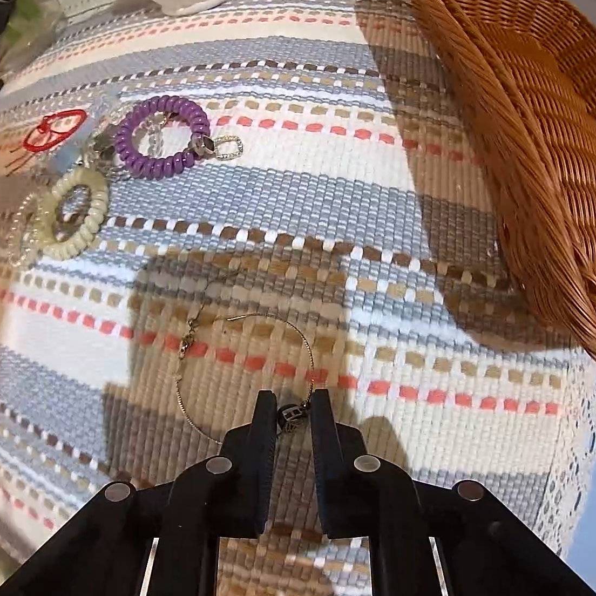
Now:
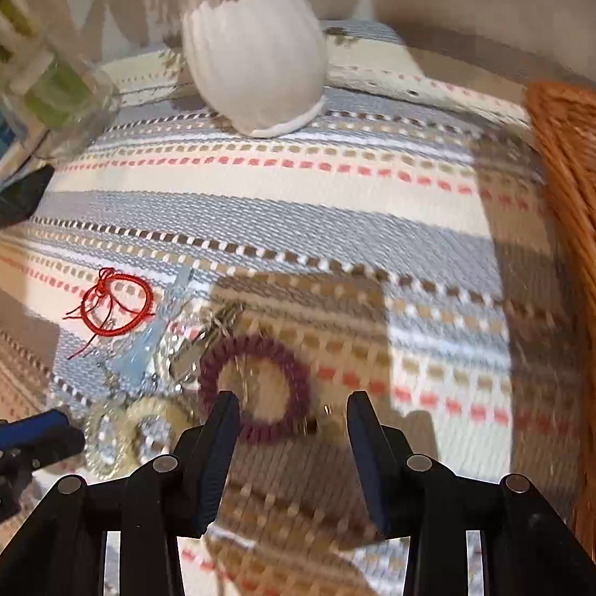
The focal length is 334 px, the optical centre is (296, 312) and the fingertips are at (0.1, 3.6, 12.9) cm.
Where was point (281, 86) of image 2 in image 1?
out of view
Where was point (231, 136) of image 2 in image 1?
[161, 19]
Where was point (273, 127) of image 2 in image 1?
[194, 5]
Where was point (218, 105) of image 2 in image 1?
out of view
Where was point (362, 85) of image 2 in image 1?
out of view
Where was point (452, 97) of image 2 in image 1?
out of view
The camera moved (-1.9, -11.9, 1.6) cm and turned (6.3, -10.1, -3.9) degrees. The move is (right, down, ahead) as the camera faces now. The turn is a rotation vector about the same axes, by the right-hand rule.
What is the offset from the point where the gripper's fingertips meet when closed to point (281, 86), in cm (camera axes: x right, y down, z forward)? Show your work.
Same point in image 1: out of view, so can't triangulate
Estimated depth: about 16.9 cm
Right of the camera: about -0.9 cm
Down from the camera: about -13.7 cm
From the fingertips = (right, down, depth) - fingertips = (-0.9, -13.7, 16.9) - (0.1, 3.6, 12.9) = (-1.0, -17.3, 4.0) cm
Between the fingers? no
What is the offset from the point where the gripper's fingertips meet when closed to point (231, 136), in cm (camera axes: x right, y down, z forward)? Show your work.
Same point in image 1: (161, 19)
Lens distortion: too large to triangulate
Estimated depth: about 22.9 cm
Right of the camera: about -5.1 cm
Down from the camera: about -13.6 cm
From the fingertips = (right, down, depth) - fingertips = (-5.1, -13.6, 22.9) - (0.1, 3.6, 12.9) = (-5.2, -17.2, 10.0) cm
Between the fingers? no
